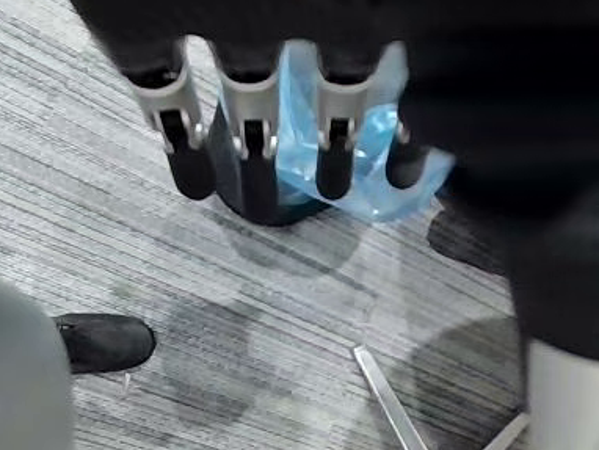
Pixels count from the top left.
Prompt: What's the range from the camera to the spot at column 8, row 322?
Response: 147 mm

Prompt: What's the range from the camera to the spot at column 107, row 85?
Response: 591 mm

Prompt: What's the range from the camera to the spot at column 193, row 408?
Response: 551 mm

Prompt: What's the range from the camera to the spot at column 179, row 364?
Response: 555 mm

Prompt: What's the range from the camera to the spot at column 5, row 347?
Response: 141 mm

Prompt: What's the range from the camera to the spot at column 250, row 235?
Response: 616 mm

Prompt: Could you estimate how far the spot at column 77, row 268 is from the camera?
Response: 537 mm

